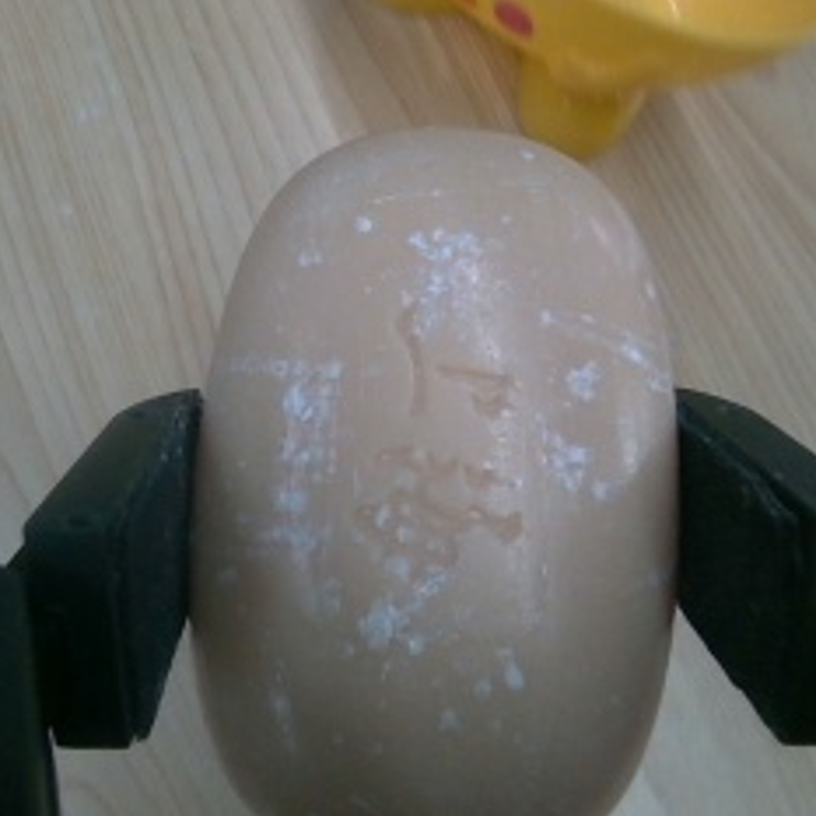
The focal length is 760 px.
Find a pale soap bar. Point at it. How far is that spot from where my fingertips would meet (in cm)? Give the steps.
Where the fingertips would meet: pixel (426, 450), depth ≈ 11.2 cm
Pale soap bar: pixel (436, 509), depth ≈ 6.8 cm
Ahead = object depth − fingertip depth = 6.8 − 11.2 = -4.4 cm
Right of the fingertips ≈ -0.3 cm
Down from the fingertips ≈ 0.3 cm
Straight-line distance = √(ahead² + right² + down²) = √((-4.4)² + (-0.3)² + 0.3²) = 4.4 cm
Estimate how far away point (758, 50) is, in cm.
14.3
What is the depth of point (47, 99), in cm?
19.2
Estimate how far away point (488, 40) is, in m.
0.20
